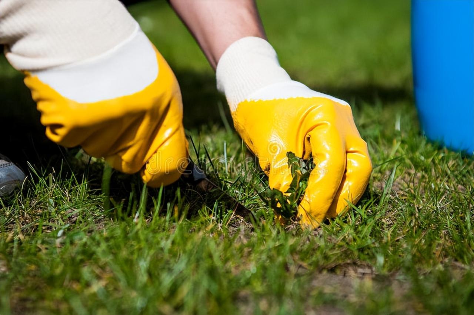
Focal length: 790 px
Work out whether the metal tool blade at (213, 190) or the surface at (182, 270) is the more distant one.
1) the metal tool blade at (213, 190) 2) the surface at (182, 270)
1) the metal tool blade at (213, 190)
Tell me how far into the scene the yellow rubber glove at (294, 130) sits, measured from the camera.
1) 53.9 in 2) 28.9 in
2) 28.9 in
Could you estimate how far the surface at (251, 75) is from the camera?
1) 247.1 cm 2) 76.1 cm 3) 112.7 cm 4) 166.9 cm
2) 76.1 cm
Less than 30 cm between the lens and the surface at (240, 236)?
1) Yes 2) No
2) No
